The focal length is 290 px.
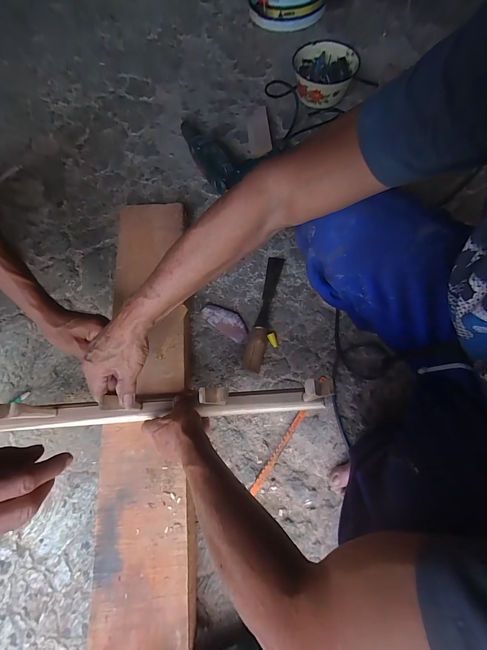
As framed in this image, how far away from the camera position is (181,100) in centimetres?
90.0

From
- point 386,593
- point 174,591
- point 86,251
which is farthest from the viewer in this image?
point 86,251

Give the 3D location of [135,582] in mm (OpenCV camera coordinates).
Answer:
(-166, 396, 442)

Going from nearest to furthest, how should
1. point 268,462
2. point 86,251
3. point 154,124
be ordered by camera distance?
point 268,462 < point 86,251 < point 154,124

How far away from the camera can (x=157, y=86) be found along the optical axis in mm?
914

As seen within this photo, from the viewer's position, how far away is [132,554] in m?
0.454

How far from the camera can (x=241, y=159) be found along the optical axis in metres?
0.810

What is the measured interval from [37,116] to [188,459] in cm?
105.8

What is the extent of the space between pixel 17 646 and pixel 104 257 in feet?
2.393

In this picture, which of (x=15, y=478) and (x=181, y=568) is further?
(x=181, y=568)

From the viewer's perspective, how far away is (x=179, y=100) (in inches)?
35.36

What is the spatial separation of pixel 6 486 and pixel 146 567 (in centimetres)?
31.4

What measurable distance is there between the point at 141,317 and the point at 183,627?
0.462 meters

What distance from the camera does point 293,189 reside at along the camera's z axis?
0.285 metres

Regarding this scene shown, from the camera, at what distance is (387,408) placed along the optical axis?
58.2cm

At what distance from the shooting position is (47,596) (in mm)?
492

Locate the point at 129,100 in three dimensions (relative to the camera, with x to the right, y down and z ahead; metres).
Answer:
(-0.351, -0.691, 0.885)

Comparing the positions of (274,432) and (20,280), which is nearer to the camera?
(20,280)

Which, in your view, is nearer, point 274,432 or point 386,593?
point 386,593

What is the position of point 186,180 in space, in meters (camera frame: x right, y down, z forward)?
(-0.156, -0.396, 0.790)

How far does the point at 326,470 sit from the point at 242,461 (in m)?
0.162

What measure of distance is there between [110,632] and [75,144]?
3.549ft

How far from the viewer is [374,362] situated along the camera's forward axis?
24.06 inches
